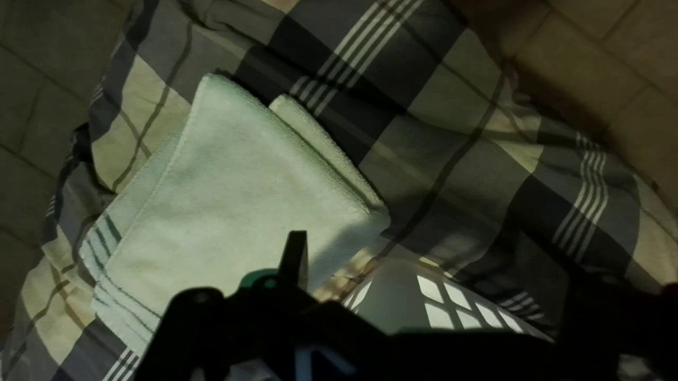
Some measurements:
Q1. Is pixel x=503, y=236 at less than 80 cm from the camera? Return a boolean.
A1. true

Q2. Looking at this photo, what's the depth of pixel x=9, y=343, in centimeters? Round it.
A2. Maybe 63 cm.

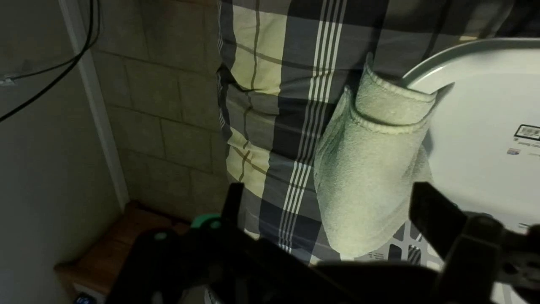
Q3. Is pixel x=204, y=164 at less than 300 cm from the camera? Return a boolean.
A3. true

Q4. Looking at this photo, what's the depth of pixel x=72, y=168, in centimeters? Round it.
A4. Maybe 177 cm.

